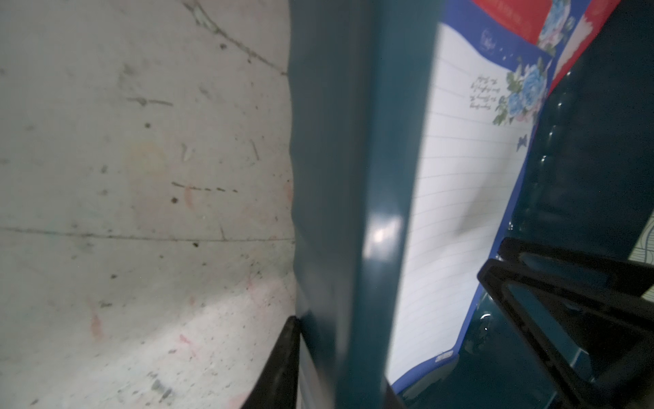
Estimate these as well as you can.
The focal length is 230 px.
1. From the wrist camera, does the sheet @ [459, 194] show up left or right of the gripper?
right
2. How far forward, along the gripper's axis, is the sheet @ [459, 194] from the tips of the jaws? Report lengths in centimetres.
around 5.0 centimetres
